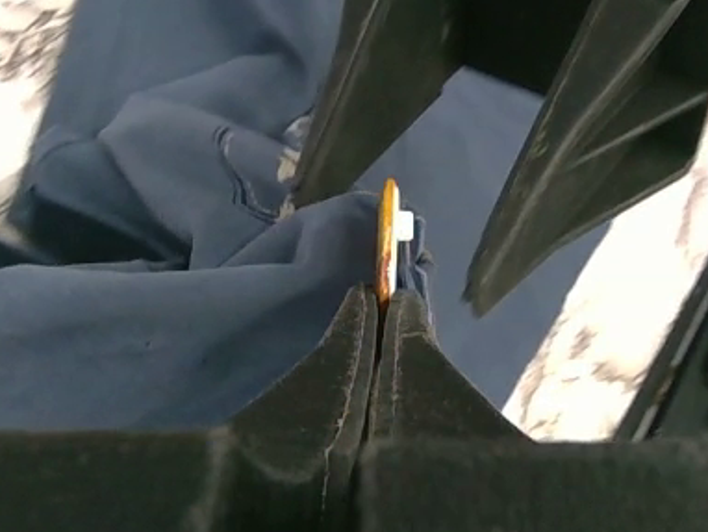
Prompt: Please report the distance between the lens and point column 91, row 338.
1) 5.9 centimetres
2) 18.3 centimetres
3) 8.6 centimetres
4) 12.6 centimetres
Response: 2

Prompt: Please report the distance between the lens and point column 219, row 175.
1) 58.8 centimetres
2) 5.7 centimetres
3) 12.4 centimetres
4) 27.0 centimetres
Response: 4

Prompt: Please report the distance between the lens and point column 245, row 304.
1) 17.2 centimetres
2) 8.3 centimetres
3) 35.7 centimetres
Response: 1

Prompt: Please report the distance between the lens and point column 204, row 158.
1) 27.3 centimetres
2) 102.0 centimetres
3) 52.8 centimetres
4) 197.3 centimetres
Response: 1

Prompt: Please report the distance between the lens and point column 132, row 80.
1) 32.5 centimetres
2) 62.9 centimetres
3) 121.8 centimetres
Response: 1

Prompt: Please report the distance between the lens and point column 451, row 278.
1) 41.3 centimetres
2) 65.2 centimetres
3) 102.9 centimetres
4) 162.5 centimetres
Response: 1

